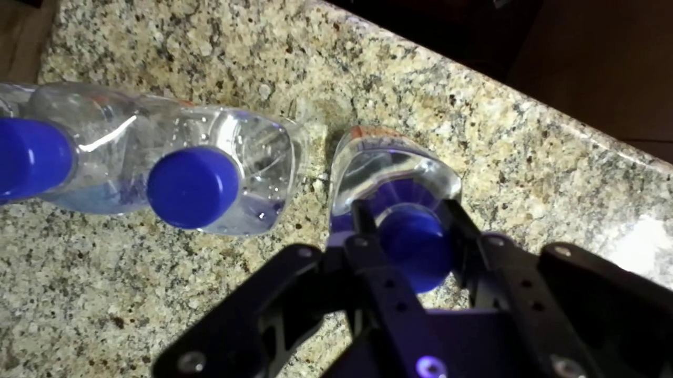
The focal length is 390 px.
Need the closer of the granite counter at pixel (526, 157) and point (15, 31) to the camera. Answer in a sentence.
The granite counter at pixel (526, 157) sits closer.
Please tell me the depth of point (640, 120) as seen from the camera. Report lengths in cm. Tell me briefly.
Maybe 50 cm.
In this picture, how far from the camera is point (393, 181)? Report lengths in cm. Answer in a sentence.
Point (393, 181) sits about 19 cm away.
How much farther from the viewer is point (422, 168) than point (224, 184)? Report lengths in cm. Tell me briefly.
Just about 5 cm.
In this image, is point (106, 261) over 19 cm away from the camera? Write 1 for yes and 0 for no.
1
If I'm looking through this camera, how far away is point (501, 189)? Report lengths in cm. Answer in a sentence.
Point (501, 189) sits about 32 cm away.
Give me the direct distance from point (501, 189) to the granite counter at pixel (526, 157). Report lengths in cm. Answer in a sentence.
It's about 3 cm.
